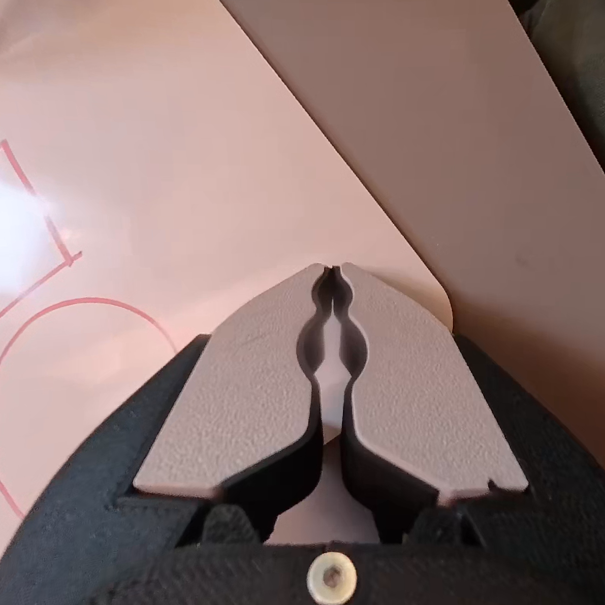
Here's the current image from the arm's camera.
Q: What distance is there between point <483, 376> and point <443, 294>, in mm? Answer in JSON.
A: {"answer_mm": 58}
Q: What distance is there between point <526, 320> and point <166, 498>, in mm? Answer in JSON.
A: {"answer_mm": 116}
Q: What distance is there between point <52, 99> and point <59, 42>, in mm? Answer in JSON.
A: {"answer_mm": 29}
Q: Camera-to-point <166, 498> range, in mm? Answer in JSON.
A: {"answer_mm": 65}
